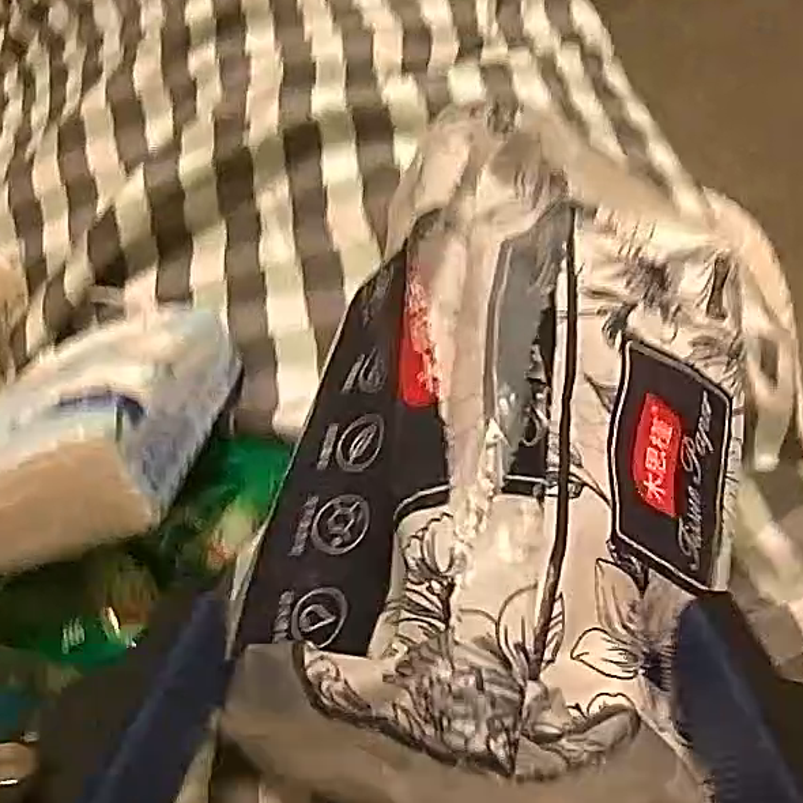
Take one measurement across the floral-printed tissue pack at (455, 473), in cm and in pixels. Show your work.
True size ≈ 6.6 cm
Edge pixels: (296, 453), (732, 510)
Size in pixels = √((732 − 296)² + (510 − 453)²) = 440 px
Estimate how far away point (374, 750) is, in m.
0.096
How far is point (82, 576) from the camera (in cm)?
13.4
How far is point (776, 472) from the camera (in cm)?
14.0
